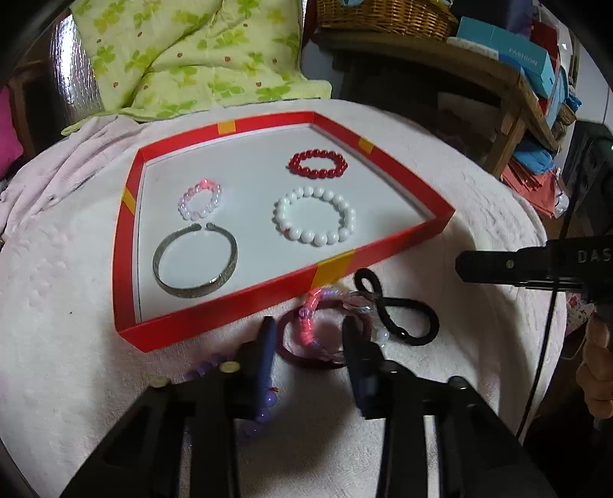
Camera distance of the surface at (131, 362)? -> 10.9 centimeters
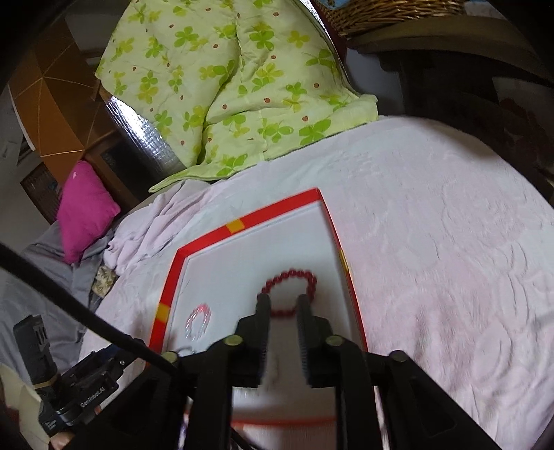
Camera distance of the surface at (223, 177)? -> 58.9 centimeters
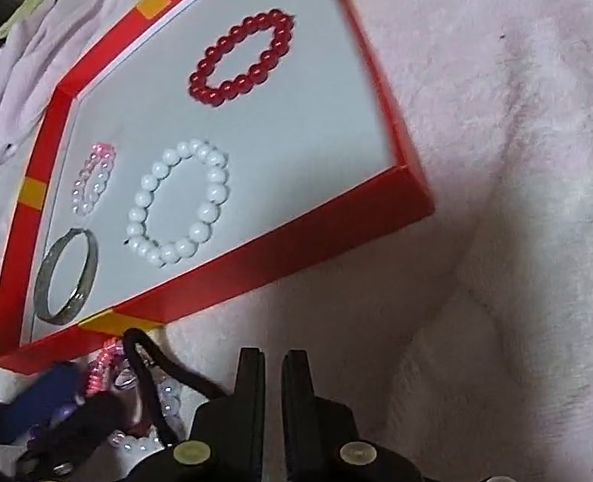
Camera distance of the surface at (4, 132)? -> 55.2 centimeters
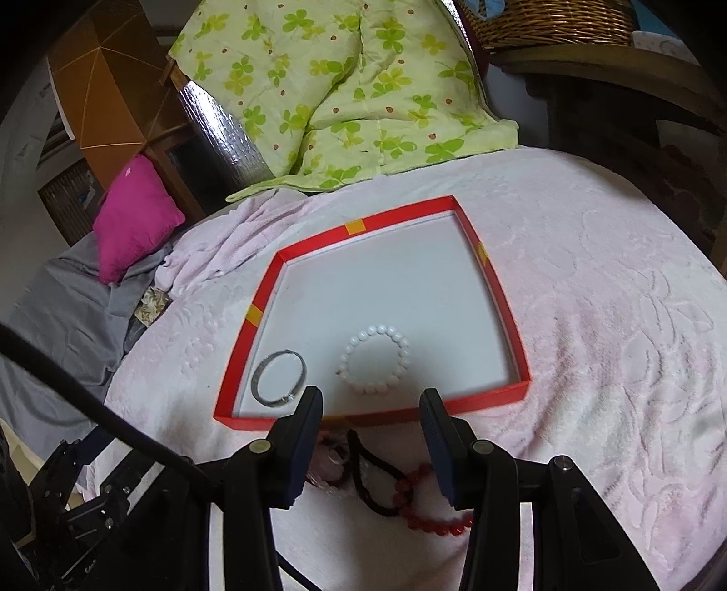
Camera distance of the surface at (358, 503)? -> 16.6 centimeters
